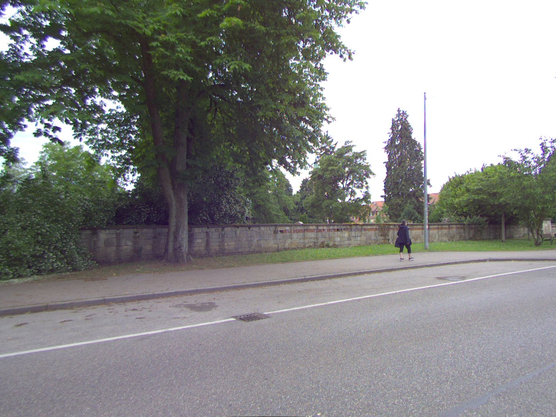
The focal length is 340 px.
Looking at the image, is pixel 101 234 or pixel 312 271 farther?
pixel 101 234

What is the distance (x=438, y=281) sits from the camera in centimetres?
929

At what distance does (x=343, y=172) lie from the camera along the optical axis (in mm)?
61005

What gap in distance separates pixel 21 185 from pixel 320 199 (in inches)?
2001

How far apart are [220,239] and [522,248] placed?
15.7 metres

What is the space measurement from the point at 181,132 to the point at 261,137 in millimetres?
4376

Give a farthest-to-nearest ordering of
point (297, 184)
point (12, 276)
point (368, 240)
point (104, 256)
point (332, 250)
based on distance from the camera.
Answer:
point (297, 184), point (368, 240), point (332, 250), point (104, 256), point (12, 276)

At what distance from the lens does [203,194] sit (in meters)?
16.0

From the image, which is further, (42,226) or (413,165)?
(413,165)

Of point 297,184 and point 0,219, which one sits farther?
point 297,184

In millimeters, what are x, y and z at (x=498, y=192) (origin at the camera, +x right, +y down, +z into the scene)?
(15817, -1086, 24984)

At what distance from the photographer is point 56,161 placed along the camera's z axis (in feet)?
164

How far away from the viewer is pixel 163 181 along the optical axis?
12.1m

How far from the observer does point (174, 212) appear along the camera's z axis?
1224 centimetres

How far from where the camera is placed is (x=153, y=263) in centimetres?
1159

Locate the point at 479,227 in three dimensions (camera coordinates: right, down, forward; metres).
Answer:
(16.30, 1.45, 28.17)

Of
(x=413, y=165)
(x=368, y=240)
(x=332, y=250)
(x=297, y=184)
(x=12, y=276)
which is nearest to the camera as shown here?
(x=12, y=276)

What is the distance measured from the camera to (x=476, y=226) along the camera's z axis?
93.3 ft

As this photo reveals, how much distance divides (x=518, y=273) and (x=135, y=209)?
13777 mm

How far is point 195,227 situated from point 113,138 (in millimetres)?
5864

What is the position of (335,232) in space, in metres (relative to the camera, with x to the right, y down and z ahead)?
(3.20, 1.27, 19.24)

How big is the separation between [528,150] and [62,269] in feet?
85.4

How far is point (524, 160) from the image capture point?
21296mm
